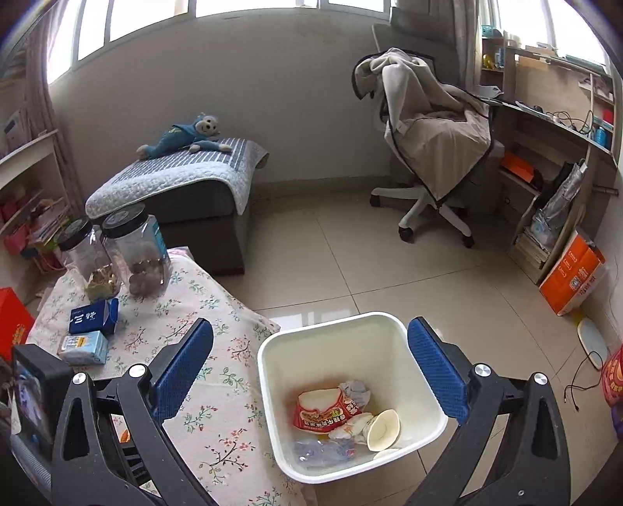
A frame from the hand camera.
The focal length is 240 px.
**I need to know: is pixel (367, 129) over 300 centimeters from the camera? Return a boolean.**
false

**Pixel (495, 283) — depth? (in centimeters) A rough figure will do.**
Pixel (495, 283) sits about 77 centimeters away.

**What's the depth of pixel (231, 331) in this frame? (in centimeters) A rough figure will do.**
Pixel (231, 331) sits about 34 centimeters away.

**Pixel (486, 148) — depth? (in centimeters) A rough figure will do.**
Depth: 63 centimeters.

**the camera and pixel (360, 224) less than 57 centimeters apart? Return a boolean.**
false

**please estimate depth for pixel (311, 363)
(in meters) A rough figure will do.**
Depth: 0.38 meters.

